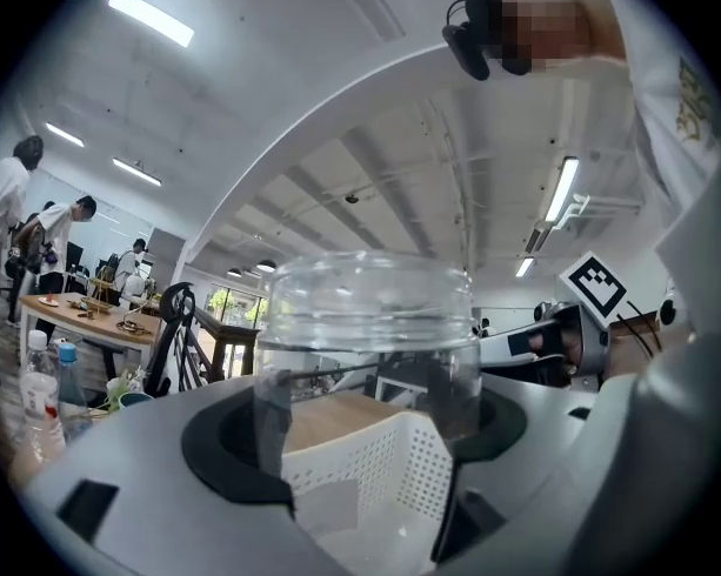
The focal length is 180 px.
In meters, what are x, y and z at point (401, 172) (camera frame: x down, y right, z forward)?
(-1.932, 0.681, 2.588)

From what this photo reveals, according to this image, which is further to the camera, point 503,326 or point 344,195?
point 503,326

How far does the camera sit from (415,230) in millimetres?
4244

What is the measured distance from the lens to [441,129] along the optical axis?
1542 mm

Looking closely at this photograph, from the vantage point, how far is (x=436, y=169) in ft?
7.647

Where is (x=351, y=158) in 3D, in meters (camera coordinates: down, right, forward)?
(-2.143, -0.162, 2.522)

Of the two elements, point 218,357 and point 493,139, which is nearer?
point 218,357

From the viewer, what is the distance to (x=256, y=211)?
12.593 ft

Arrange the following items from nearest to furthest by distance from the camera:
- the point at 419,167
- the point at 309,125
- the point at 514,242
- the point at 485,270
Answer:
1. the point at 309,125
2. the point at 419,167
3. the point at 514,242
4. the point at 485,270

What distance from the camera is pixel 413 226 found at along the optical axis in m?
4.055

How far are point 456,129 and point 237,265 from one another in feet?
24.258

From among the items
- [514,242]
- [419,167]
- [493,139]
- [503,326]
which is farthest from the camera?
[503,326]

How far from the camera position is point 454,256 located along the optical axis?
5.197 meters

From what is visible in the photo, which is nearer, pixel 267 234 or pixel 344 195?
pixel 344 195

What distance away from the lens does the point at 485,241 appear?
3.747 m

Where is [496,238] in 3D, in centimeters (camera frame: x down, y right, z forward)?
(-117.0, 321.3, 347.0)

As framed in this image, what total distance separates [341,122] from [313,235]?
183.52 inches

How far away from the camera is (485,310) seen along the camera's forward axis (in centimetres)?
495.5

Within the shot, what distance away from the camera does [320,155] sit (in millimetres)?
2526

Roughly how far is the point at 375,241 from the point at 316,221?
73.22 inches

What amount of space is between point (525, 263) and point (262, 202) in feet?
20.695

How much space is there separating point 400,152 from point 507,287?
5.212 m

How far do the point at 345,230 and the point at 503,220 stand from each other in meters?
3.859
